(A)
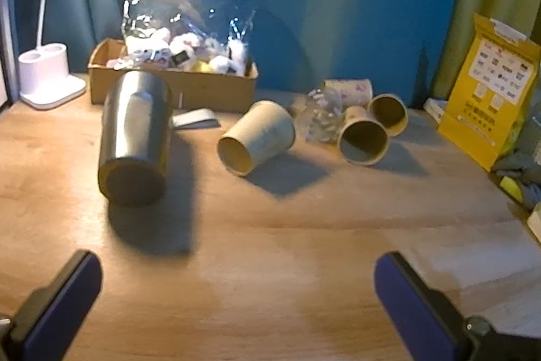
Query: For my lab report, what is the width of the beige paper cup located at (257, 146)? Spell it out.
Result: six centimetres
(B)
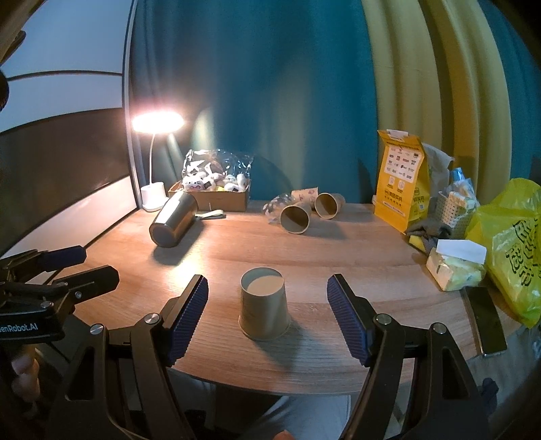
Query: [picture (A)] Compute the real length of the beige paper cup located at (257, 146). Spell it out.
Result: ten centimetres
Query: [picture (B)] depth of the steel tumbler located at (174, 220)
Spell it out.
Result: forty-four centimetres
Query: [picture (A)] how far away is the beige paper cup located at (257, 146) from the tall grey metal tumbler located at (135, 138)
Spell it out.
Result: thirteen centimetres
